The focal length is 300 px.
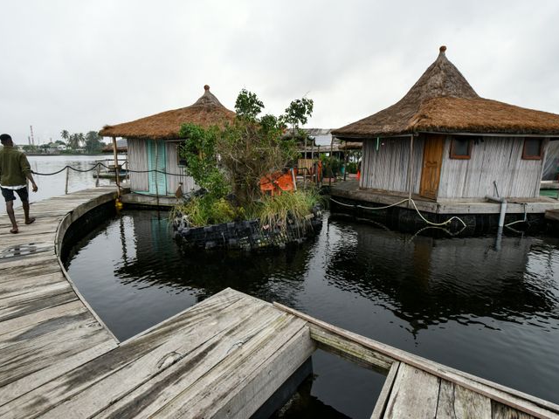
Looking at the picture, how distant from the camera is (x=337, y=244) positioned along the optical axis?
29.4 ft

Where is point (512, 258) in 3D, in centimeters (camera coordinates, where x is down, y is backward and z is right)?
(127, -800, 597)

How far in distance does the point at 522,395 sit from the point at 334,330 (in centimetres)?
157

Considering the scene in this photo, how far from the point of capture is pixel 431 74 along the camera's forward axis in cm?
1344

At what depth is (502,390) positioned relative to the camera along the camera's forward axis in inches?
99.5

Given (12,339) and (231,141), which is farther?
(231,141)

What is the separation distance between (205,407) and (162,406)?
32 centimetres

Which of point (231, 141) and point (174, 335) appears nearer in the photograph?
point (174, 335)

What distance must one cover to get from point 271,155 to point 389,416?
6955 mm

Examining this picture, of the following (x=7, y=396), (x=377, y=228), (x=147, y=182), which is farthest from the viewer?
(x=147, y=182)

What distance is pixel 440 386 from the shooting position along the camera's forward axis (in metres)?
2.57

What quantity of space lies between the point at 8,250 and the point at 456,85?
1611 centimetres

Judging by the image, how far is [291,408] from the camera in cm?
326

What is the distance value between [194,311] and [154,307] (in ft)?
6.56

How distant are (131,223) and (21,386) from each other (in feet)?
30.0

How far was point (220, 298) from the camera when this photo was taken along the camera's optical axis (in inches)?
156

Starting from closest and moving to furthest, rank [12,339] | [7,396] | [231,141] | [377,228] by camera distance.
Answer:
1. [7,396]
2. [12,339]
3. [231,141]
4. [377,228]

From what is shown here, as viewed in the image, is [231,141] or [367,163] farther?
[367,163]

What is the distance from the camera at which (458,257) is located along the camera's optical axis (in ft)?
26.3

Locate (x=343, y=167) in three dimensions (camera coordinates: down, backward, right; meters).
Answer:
(-3.16, -22.71, 4.75)

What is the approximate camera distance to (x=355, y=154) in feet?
96.1

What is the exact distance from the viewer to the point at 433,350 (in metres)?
4.27

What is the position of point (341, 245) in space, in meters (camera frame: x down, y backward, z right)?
(1.06, -8.89, 1.81)
